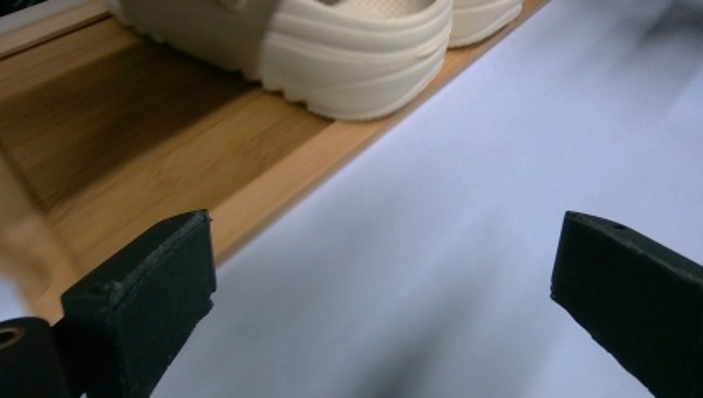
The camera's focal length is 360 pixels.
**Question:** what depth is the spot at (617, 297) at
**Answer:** 7.3 cm.

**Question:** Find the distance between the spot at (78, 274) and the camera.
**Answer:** 14.6 cm.

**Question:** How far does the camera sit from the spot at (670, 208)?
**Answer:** 17.8 cm.

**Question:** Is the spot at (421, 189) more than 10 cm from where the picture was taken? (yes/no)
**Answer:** Yes.

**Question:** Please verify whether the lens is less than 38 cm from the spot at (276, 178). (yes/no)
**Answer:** Yes.

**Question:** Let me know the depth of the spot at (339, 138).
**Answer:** 19.0 cm.

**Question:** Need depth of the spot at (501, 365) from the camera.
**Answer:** 13.9 cm.

